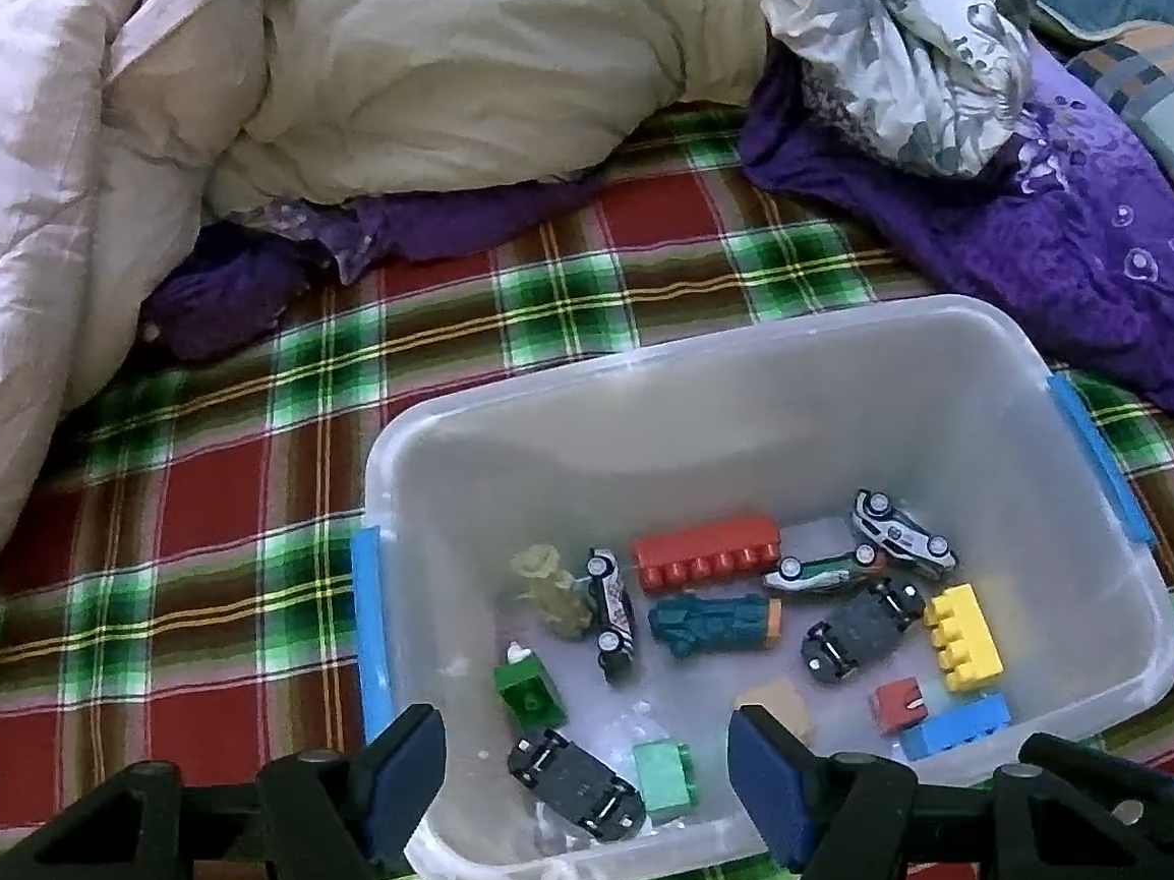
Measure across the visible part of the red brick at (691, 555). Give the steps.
Physical size ≈ 7.3 cm
Opposite edges: (635, 566), (779, 539)
Apparent size = √((779 − 635)² + (566 − 539)²) = 147 px
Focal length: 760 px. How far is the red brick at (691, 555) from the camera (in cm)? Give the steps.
Depth = focal length × physical size ÷ apparent size = 760 × 7.3 ÷ 147 = 37.7 cm
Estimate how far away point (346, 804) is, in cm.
10.0
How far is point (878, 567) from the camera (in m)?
0.35
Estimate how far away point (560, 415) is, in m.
0.30
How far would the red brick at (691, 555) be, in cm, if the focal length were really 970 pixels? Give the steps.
Depth = focal length × physical size ÷ apparent size = 970 × 7.3 ÷ 147 = 48.2 cm
